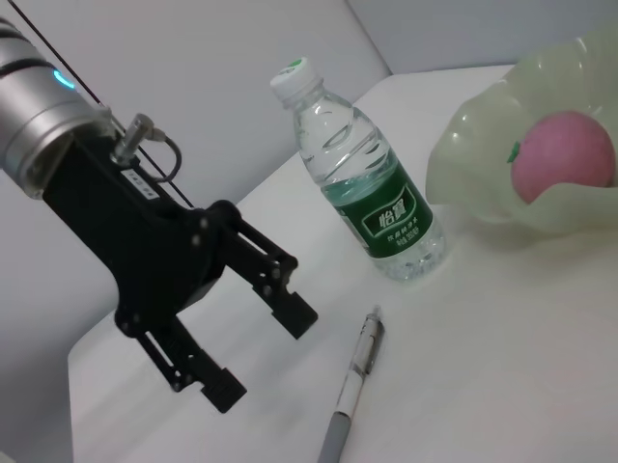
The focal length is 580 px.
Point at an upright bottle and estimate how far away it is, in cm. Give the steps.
Position in the image: (371, 193)
Opposite edges: (287, 66), (425, 273)
Apparent size = sqrt((425 - 287)**2 + (273 - 66)**2) = 249 px
Real size ~ 17.9 cm
Distance from the camera = focal length * real size / apparent size = 580 * 17.9 / 249 = 41.7 cm
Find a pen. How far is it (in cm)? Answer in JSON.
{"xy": [353, 386], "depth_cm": 38.3}
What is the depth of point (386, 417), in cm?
35.4
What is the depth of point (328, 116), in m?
0.394
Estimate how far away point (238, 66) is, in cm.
79.7
